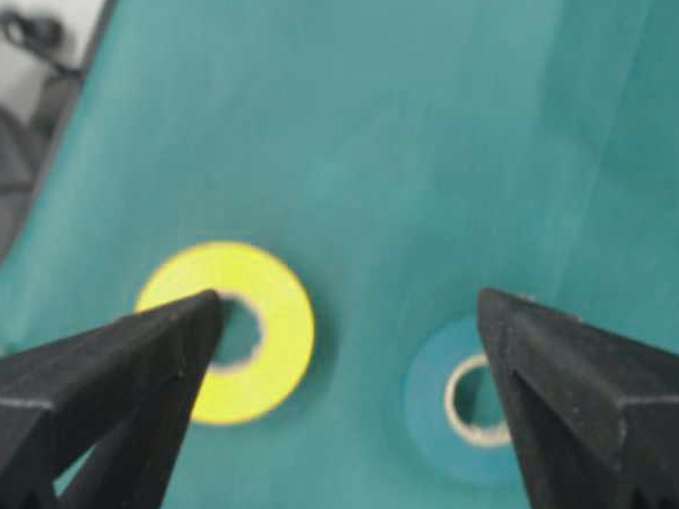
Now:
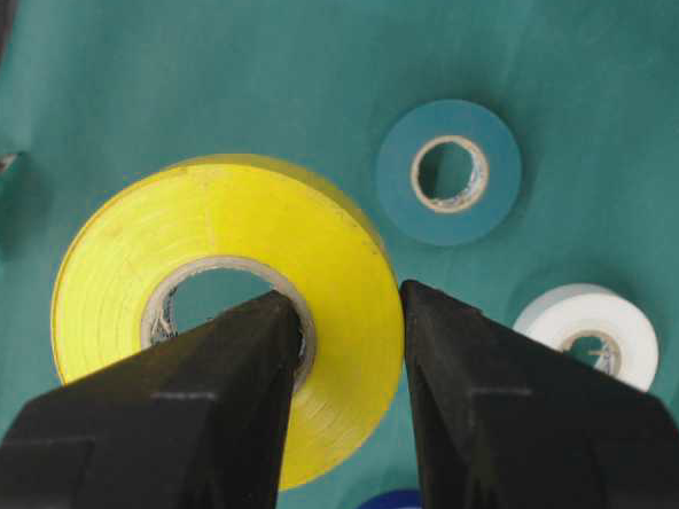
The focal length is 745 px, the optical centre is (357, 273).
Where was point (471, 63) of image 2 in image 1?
[515, 281]
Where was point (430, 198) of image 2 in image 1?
[467, 426]
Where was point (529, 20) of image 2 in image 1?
[577, 240]
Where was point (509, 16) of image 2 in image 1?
[556, 235]
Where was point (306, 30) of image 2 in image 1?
[339, 237]
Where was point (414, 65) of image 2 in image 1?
[452, 280]
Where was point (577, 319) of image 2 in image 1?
out of view
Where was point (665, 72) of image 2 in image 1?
out of view
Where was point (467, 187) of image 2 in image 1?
hidden
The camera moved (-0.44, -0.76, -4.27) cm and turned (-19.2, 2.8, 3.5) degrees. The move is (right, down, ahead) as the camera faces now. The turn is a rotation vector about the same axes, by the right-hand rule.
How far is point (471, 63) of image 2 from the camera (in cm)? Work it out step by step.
Same point in image 1: (515, 281)
Lens distortion: small
Without the rotation = (515, 281) rotated by (19.2, -2.8, -3.5) degrees = (477, 14)
Parallax in y = 14 - 63 = -49 px
Pixels from centre = 14 - 273 = -259 px
Depth = (focal length * move down - pixels from centre * move ahead) / parallax = (745 * (-0.76) - (-259) * (-4.27)) / (-49) = (-566.2 - 1105.93) / (-49) = -1672.13 / (-49) = 34.1 cm
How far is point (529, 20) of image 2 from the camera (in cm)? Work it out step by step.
Same point in image 1: (577, 240)
Lens distortion: small
Without the rotation = (577, 240) rotated by (19.2, -2.8, -3.5) degrees = (543, -35)
Parallax in y = -35 - 20 = -55 px
Pixels from centre = -35 - 273 = -308 px
Depth = (focal length * move down - pixels from centre * move ahead) / parallax = (745 * (-0.76) - (-308) * (-4.27)) / (-55) = (-566.2 - 1315.16) / (-55) = -1881.36 / (-55) = 34.2 cm
